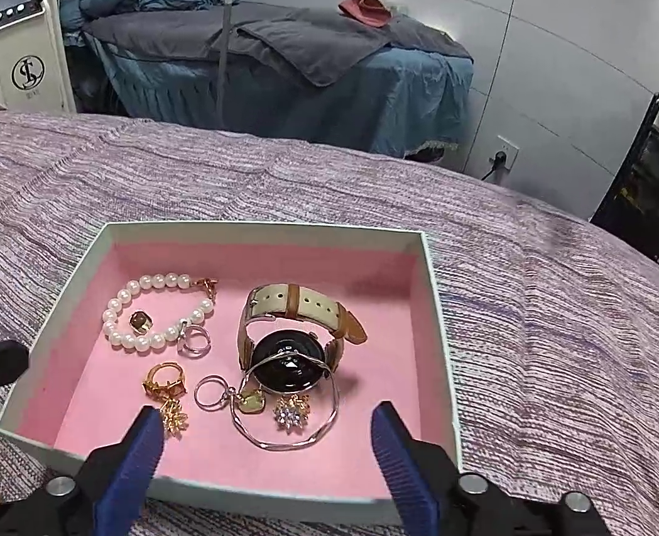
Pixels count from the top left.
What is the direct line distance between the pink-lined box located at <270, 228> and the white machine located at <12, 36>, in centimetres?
Approximately 142.5 cm.

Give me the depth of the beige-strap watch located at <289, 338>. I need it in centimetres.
About 20.7 cm.

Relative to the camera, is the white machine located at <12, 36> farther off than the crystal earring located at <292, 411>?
yes

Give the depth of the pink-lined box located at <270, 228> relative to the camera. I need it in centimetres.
The depth is 22.0 cm.

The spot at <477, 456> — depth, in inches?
Maybe 6.6 in.

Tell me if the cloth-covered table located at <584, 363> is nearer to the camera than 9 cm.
no

